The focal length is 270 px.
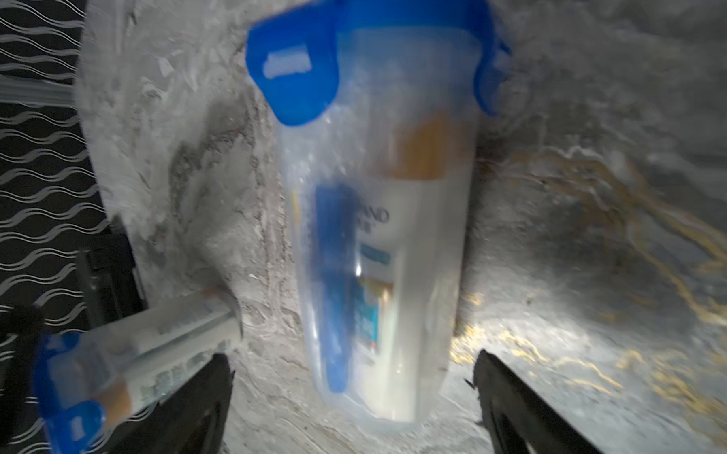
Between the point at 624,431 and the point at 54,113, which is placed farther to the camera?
the point at 54,113

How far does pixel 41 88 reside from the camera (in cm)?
55.9

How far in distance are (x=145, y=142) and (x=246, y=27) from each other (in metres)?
0.270

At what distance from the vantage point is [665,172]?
97mm

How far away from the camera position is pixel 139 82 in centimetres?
34.3

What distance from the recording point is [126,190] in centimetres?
45.1

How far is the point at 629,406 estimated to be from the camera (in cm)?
11.7

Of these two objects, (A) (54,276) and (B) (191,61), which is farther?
(A) (54,276)

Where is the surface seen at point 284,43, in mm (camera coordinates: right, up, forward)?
(-29, 62, 95)

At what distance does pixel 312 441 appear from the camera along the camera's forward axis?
0.258 m

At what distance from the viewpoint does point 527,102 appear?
11.5 centimetres

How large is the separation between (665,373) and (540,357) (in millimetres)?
40

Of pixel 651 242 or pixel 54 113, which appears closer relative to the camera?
pixel 651 242

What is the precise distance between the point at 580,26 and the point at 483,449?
0.195 metres

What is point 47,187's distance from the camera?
0.557 meters

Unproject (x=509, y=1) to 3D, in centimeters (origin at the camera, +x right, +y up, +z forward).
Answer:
(6.0, 8.7, 11.1)

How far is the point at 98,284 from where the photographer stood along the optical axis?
1.555 ft

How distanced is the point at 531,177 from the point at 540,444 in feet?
0.302

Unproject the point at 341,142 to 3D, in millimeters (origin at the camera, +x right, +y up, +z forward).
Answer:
(-9, 30, 102)

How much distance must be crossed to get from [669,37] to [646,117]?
0.024 meters

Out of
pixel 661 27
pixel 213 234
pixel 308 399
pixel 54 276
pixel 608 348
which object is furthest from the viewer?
pixel 54 276

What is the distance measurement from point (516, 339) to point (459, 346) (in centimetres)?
3.0

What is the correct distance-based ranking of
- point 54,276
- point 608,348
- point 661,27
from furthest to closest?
1. point 54,276
2. point 608,348
3. point 661,27
